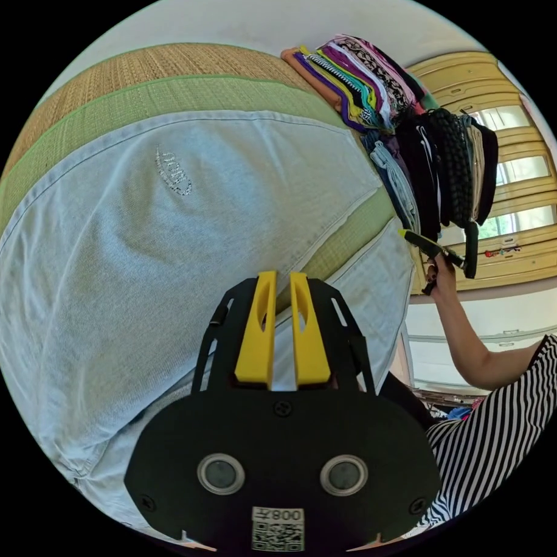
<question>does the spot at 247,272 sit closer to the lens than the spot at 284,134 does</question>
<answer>Yes</answer>
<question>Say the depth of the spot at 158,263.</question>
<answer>114 mm</answer>
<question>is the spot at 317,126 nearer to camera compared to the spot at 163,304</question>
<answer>No</answer>
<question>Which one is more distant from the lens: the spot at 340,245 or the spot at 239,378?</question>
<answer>The spot at 340,245</answer>
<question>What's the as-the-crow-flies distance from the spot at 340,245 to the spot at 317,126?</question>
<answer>284 mm</answer>
